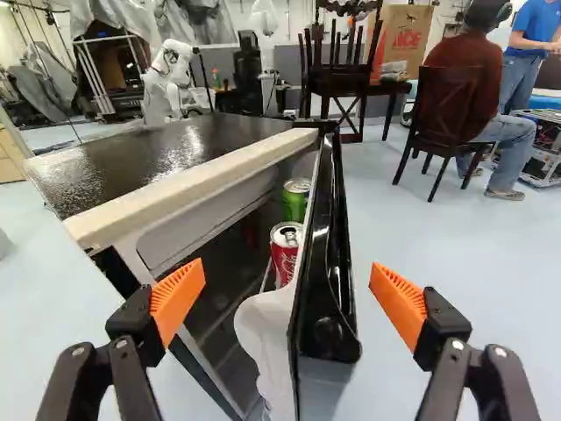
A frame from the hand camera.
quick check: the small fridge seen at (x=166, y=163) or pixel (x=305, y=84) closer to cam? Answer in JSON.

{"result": "small fridge seen at (x=166, y=163)"}

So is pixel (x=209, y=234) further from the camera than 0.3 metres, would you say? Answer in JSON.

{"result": true}

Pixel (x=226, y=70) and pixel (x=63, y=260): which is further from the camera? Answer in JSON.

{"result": "pixel (x=226, y=70)"}

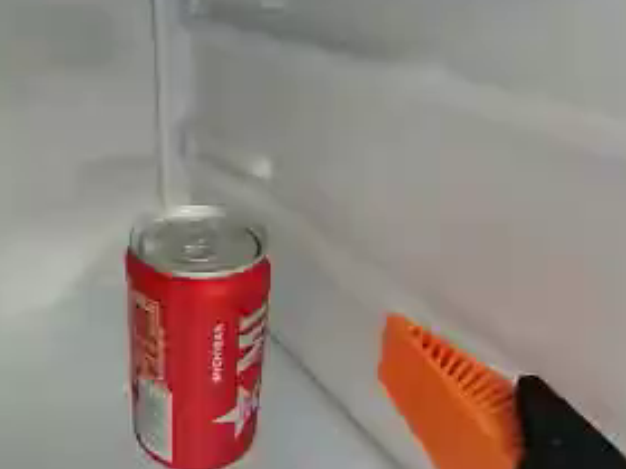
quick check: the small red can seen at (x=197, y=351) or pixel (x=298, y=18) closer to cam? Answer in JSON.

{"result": "small red can seen at (x=197, y=351)"}

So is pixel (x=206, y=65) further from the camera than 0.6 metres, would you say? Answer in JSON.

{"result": false}

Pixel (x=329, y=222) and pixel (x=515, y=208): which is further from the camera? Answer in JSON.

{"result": "pixel (x=329, y=222)"}

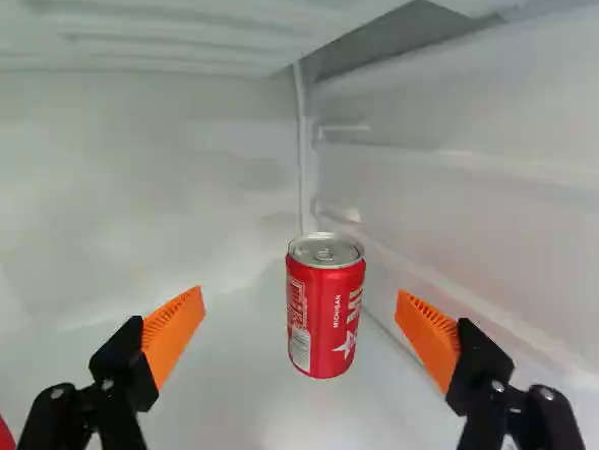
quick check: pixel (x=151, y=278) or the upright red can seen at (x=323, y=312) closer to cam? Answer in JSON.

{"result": "upright red can seen at (x=323, y=312)"}

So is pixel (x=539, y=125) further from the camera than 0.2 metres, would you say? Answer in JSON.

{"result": false}

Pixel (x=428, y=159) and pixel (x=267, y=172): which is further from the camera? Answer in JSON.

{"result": "pixel (x=267, y=172)"}

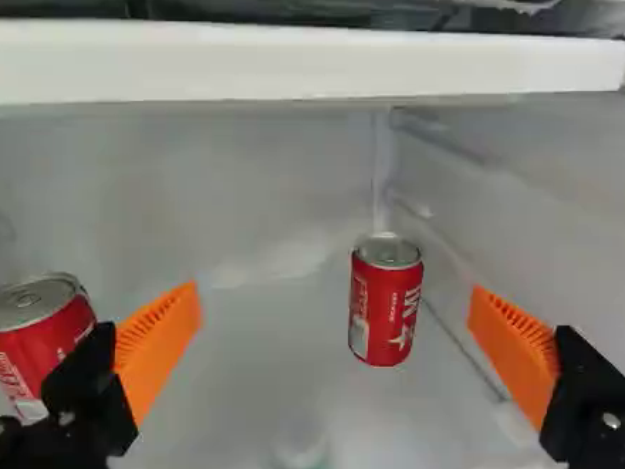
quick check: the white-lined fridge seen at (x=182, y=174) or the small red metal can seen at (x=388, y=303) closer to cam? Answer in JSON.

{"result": "small red metal can"}

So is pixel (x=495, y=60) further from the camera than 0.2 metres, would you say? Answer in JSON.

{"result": false}

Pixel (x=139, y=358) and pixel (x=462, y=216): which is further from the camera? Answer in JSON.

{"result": "pixel (x=462, y=216)"}

